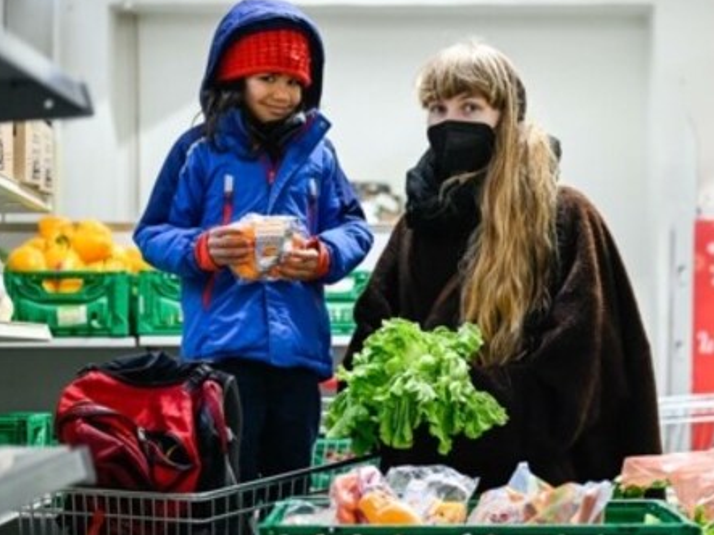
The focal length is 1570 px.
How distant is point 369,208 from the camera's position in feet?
24.3

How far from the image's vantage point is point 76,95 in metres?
2.04

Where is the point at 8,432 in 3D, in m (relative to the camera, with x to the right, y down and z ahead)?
(-1.03, 0.49, 4.70)

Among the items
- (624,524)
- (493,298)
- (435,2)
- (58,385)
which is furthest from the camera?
(435,2)

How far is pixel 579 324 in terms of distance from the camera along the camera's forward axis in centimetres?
350

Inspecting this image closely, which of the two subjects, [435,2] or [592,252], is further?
[435,2]

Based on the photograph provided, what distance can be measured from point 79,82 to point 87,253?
4.12 meters

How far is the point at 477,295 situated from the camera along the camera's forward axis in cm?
355

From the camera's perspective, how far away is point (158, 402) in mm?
3244

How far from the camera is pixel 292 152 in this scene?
12.7 feet

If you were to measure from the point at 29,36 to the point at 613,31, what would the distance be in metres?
2.88

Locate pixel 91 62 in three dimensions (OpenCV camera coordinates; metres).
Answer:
(-1.28, -0.99, 7.68)

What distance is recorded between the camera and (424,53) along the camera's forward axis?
7951mm

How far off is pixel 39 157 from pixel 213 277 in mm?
2730

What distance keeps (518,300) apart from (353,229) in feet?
1.76

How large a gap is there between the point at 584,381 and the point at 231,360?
2.83 ft

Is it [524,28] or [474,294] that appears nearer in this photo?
[474,294]

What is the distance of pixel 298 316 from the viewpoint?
3.81 meters

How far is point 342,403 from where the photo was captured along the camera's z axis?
11.0 ft

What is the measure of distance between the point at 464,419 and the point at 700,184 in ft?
15.7

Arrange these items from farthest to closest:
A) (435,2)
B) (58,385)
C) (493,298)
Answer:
(435,2) > (58,385) > (493,298)

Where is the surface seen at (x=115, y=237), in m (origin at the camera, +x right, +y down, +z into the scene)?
(-1.05, -0.13, 6.86)

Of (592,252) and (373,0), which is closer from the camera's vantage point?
(592,252)
